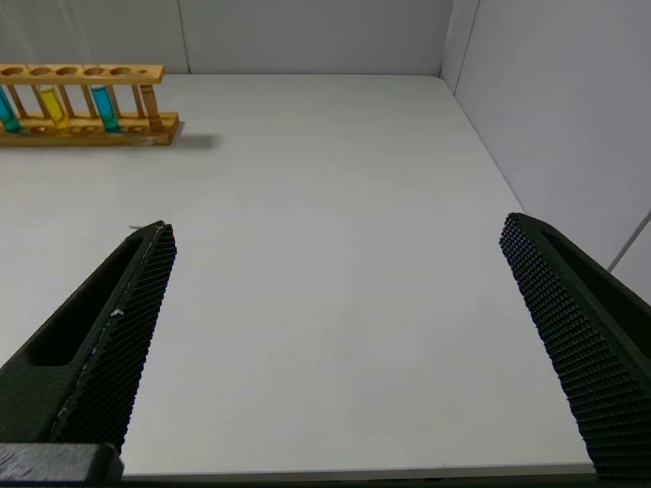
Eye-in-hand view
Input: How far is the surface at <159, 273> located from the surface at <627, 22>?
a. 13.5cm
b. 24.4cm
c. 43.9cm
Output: c. 43.9cm
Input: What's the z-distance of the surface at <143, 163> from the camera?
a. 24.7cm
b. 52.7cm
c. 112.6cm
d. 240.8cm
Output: b. 52.7cm
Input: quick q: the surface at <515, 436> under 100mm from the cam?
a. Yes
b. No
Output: b. No
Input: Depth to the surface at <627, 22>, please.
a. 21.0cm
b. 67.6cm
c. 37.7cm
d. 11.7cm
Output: c. 37.7cm
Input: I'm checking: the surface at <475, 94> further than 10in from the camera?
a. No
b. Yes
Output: b. Yes
